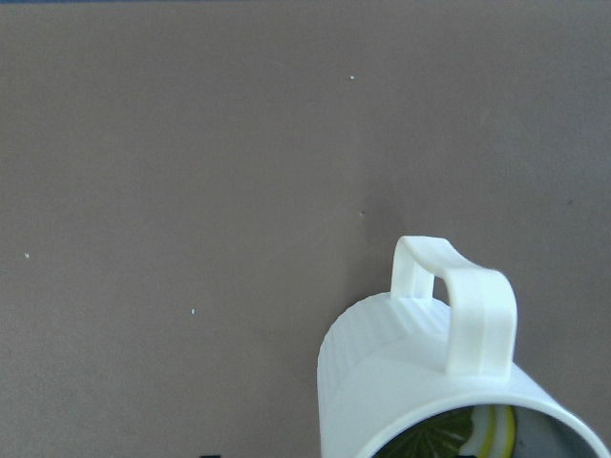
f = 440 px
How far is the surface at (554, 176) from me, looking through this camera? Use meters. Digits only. 0.203
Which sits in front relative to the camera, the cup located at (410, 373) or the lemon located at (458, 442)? cup
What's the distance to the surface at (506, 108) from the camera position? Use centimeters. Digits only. 19.8
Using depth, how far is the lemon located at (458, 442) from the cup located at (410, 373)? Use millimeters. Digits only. 55
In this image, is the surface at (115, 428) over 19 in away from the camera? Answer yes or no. No.
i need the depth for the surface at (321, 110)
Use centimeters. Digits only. 19.6
